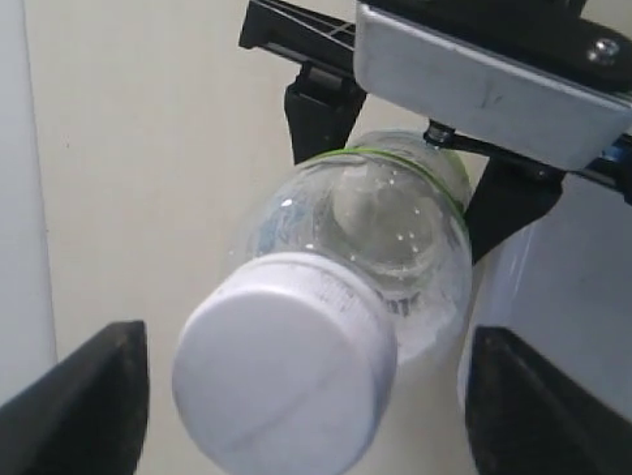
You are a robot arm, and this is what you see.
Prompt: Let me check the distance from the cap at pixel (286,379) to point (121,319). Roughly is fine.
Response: 14 inches

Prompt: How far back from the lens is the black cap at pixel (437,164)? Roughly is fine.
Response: No black cap visible

